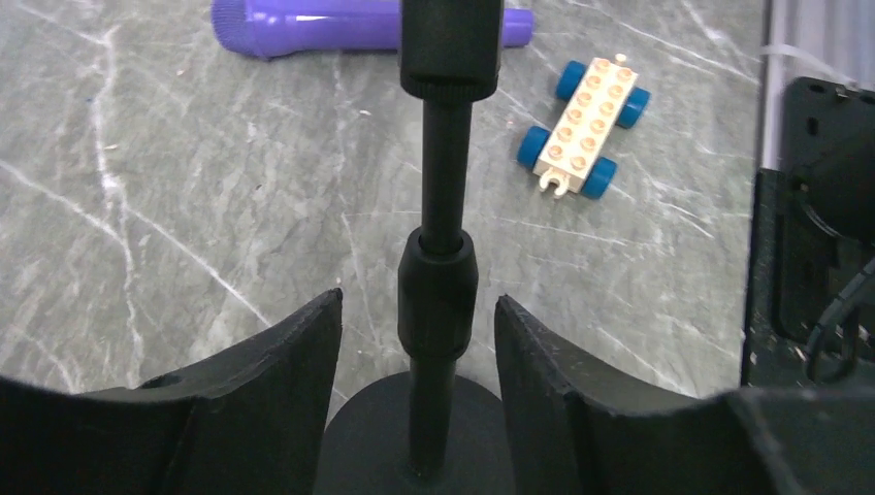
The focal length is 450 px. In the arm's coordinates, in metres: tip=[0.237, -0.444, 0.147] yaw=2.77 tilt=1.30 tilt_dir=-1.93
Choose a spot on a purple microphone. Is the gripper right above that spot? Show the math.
Purple microphone: pixel (265, 28)
Going straight down, the gripper lands at: (418, 302)
Offset right in the image ~ -0.121 m
Offset up in the image ~ 0.226 m
Image right, in the arm's axes = (cos(yaw), sin(yaw)) = (cos(2.77), sin(2.77)) = (-0.932, 0.363)
Image up, in the arm's axes = (-sin(yaw), cos(yaw)) = (-0.363, -0.932)
Move = offset right * image right + offset up * image up = -0.121 * (-0.932, 0.363) + 0.226 * (-0.363, -0.932) = (0.031, -0.255) m
New position = tip + move = (0.237, -0.444) + (0.031, -0.255) = (0.268, -0.699) m
Distance to move = sqrt(0.031**2 + (-0.255)**2) = 0.257 m
Lined up (within 0.02 m)? 0.257 >= 0.02, so no
